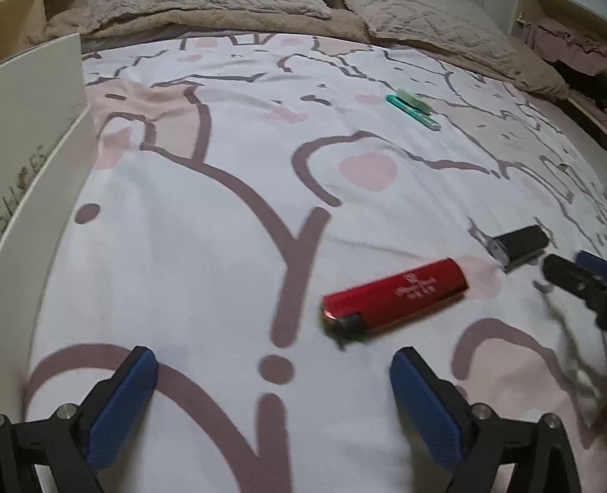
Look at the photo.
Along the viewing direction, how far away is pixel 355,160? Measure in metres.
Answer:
Depth: 0.209 m.
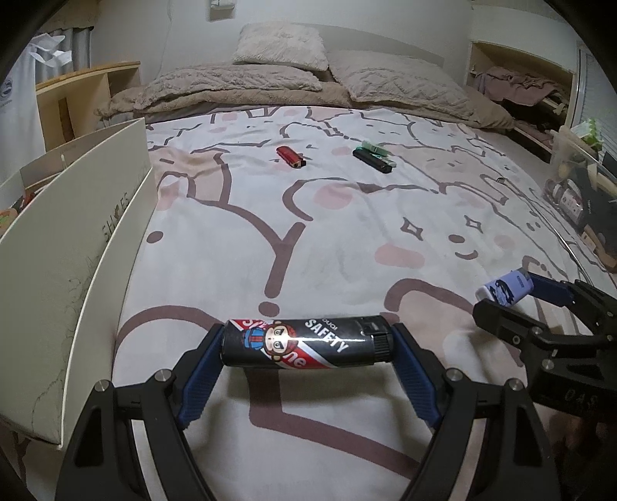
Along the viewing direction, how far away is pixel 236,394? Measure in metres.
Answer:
Depth: 0.114 m.
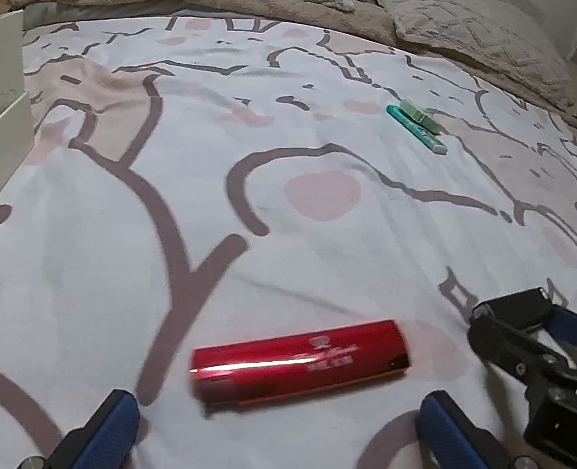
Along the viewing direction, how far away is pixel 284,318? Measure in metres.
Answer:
Depth: 0.128 m.
